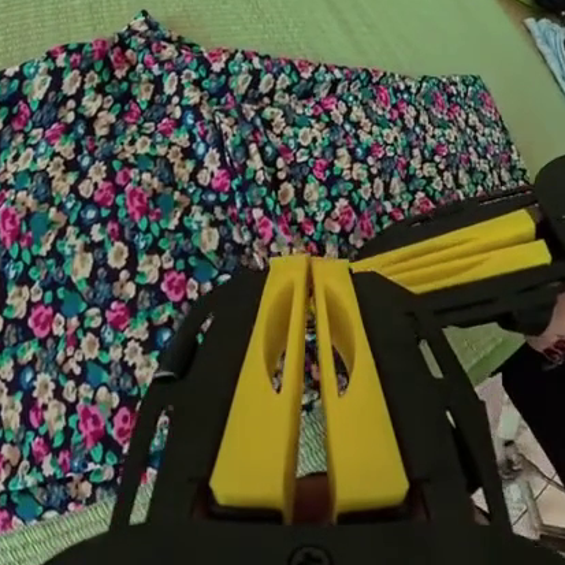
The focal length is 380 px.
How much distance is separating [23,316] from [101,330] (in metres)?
0.06

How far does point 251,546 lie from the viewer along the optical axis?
0.05 metres

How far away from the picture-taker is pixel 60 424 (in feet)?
0.77

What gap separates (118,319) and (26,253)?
87 millimetres

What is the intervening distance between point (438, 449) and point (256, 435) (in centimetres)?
3.6

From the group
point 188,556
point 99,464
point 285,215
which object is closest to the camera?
point 188,556

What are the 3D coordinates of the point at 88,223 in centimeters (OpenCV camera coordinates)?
(-14.7, -4.4, 26.9)

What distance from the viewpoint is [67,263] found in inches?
10.30

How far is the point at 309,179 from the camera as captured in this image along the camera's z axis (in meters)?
0.34

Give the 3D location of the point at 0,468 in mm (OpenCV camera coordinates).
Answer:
(-200, 130, 211)

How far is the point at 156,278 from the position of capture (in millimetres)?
280

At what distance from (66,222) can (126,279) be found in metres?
0.06

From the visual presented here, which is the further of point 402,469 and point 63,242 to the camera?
point 63,242

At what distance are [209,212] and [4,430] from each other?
227 millimetres

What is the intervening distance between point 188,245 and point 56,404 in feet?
0.50

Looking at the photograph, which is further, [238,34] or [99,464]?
[238,34]

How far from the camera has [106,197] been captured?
27.6cm

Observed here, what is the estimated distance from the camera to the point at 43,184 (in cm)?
25.9

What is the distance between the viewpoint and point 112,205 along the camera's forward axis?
27.8 cm

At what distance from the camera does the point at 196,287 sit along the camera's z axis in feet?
0.94

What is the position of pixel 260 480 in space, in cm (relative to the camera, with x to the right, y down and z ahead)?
(-0.4, 3.6, 6.5)

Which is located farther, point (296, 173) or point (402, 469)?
point (296, 173)

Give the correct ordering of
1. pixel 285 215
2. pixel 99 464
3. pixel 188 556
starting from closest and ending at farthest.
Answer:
1. pixel 188 556
2. pixel 99 464
3. pixel 285 215
